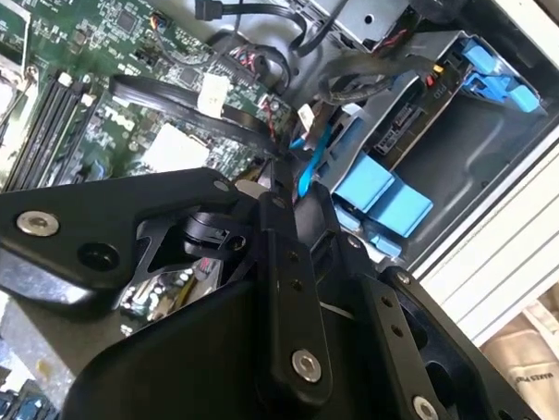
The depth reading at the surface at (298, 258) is 9.3 centimetres.
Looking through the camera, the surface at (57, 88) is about 28.3 centimetres away.
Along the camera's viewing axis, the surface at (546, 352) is 57.2 centimetres out.
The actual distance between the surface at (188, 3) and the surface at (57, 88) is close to 12.2 centimetres.
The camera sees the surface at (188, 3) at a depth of 28.4 centimetres.
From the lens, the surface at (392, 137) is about 19.4 centimetres away.
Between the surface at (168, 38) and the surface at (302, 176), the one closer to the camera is the surface at (302, 176).
